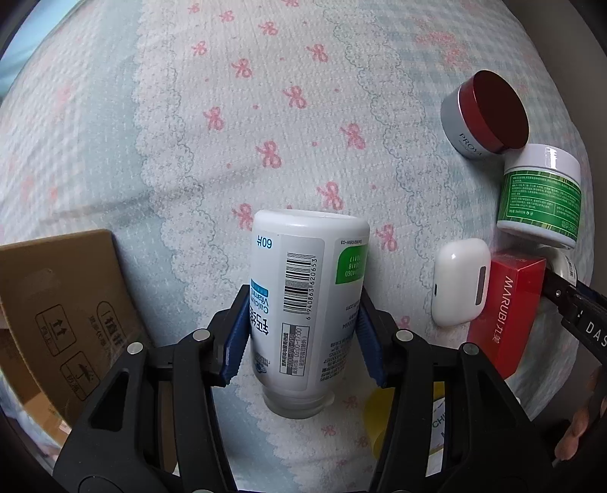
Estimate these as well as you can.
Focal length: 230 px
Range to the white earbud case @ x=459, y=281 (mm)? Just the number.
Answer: 111
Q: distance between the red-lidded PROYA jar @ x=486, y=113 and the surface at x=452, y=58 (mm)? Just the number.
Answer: 72
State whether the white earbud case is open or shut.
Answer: Shut.
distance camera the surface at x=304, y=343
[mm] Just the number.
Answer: 80
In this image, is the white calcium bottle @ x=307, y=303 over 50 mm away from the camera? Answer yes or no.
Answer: Yes
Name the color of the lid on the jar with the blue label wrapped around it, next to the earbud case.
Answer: No blue label; the nearby jar's is green.
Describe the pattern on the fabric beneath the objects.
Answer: The fabric has small pink bows, lace-like bands and pale blue checks.
